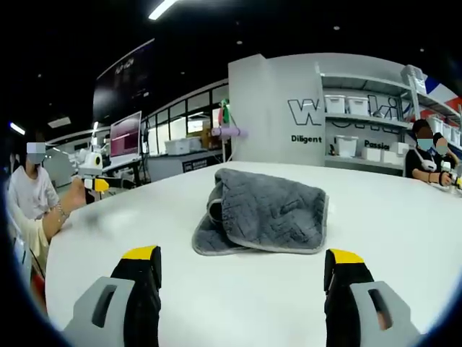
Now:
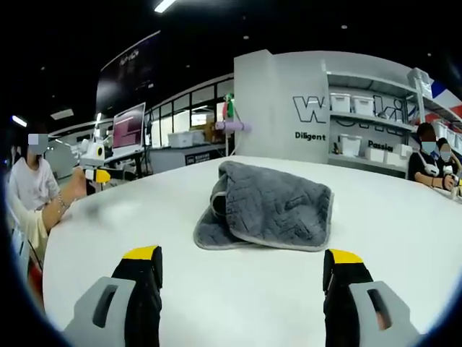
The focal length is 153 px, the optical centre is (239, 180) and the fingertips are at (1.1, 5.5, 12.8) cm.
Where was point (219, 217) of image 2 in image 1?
[217, 223]
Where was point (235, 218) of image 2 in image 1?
[232, 224]
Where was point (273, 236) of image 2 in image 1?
[269, 240]
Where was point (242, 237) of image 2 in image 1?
[238, 242]
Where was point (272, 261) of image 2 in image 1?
[269, 265]
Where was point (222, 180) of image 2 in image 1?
[218, 187]
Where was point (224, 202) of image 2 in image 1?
[221, 209]
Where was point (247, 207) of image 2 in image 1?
[243, 213]
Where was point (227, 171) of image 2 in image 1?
[222, 179]
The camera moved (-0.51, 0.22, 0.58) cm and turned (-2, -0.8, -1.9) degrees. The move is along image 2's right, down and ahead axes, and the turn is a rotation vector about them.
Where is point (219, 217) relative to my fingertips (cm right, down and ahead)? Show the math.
Same point in image 1: (217, 223)
Lens distortion: small
Without the rotation = (217, 223) rotated by (2, 0.8, 1.9) degrees = (218, 217)
Parallax in x = 218 − 219 = -1 px, too small to triangulate
Estimated depth ≈ 25.3 cm
Right of the camera ≈ -3.3 cm
Down from the camera ≈ 6.3 cm
From the fingertips = (right, down, depth) − fingertips = (-3.3, 6.3, 25.3) − (1.1, 5.5, 12.8) = (-4.4, 0.8, 12.5) cm
If I closed now, would that point be between the fingertips? no
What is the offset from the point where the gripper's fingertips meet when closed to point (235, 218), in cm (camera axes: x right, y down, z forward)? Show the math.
Same point in image 1: (232, 224)
Lens distortion: small
Without the rotation = (232, 224) rotated by (2, 0.8, 1.9) degrees = (233, 218)
Parallax in x = 233 − 235 = -2 px, too small to triangulate
Estimated depth ≈ 21.5 cm
Right of the camera ≈ -0.5 cm
Down from the camera ≈ 5.5 cm
From the fingertips = (right, down, depth) − fingertips = (-0.5, 5.5, 21.5) − (1.1, 5.5, 12.8) = (-1.6, 0.0, 8.7) cm
If I closed now, would that point be between the fingertips? no
